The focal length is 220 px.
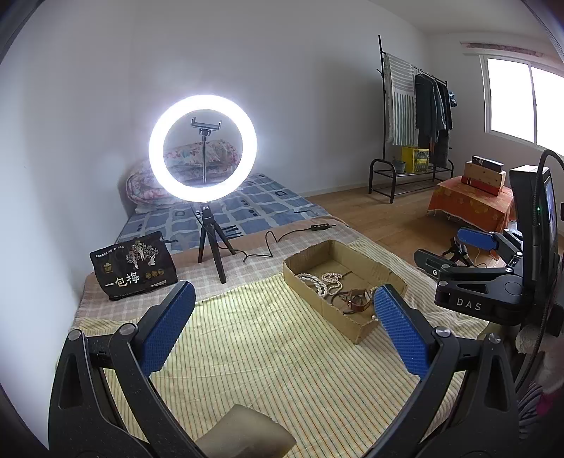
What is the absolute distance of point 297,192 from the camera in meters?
2.049

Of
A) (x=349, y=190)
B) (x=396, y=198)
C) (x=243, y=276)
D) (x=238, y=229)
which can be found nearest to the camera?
(x=243, y=276)

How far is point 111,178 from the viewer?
34.44 inches

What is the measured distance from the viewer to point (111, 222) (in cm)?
81.7

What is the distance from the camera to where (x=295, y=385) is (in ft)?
0.929

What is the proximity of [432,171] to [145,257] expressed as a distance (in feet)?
9.656

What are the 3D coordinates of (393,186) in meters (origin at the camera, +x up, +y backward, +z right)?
(0.326, -1.802, 1.018)

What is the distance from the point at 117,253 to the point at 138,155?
4.180 ft

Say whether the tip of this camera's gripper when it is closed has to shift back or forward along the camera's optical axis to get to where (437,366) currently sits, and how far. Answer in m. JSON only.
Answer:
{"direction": "back", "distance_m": 0.085}

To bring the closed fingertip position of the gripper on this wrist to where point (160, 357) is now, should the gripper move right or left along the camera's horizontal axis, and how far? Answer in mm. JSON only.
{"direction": "left", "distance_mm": 52}

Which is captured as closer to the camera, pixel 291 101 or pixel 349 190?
pixel 291 101

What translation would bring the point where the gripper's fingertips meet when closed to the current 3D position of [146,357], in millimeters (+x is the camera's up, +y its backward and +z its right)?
(-17, 71, -52)

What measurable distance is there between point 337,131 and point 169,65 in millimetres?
1646

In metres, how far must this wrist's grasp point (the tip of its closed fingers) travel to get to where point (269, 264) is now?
0.484

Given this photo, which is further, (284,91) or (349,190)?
(349,190)

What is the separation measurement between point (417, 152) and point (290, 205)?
5.711ft

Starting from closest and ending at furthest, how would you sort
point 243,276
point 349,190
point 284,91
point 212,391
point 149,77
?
point 212,391 → point 243,276 → point 149,77 → point 284,91 → point 349,190

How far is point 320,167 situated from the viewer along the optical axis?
204.6 centimetres

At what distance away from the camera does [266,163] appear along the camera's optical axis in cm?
182.5

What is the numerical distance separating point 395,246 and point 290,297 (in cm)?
100.3

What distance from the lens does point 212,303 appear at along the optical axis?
0.468 m

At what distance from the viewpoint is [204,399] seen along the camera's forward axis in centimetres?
25.1

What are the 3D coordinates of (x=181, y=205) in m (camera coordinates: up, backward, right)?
(0.094, -1.162, -0.585)

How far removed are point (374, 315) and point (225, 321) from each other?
0.315 m

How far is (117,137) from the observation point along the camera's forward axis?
963mm

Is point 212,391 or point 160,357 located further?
point 212,391

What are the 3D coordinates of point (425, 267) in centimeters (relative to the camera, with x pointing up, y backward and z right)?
(-4.2, -16.6, 13.2)
